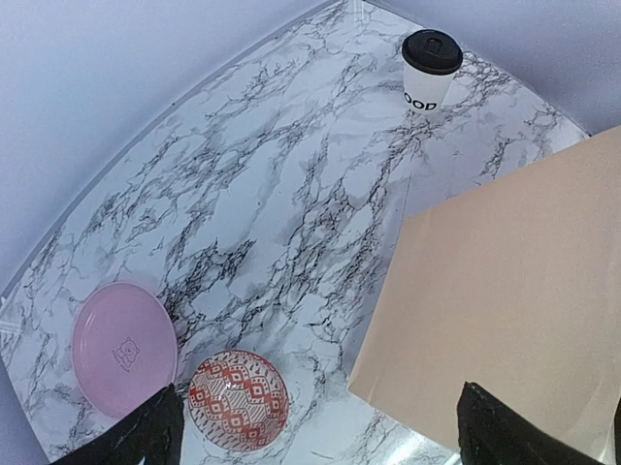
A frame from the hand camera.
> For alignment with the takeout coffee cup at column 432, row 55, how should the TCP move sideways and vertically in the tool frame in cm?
15.3 centimeters to the right, 15.5 centimeters up
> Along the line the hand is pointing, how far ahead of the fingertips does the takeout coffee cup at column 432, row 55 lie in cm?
38.2 centimeters
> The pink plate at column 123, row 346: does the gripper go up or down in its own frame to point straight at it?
down
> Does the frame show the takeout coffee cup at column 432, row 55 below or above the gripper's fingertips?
above
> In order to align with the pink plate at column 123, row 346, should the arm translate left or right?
left
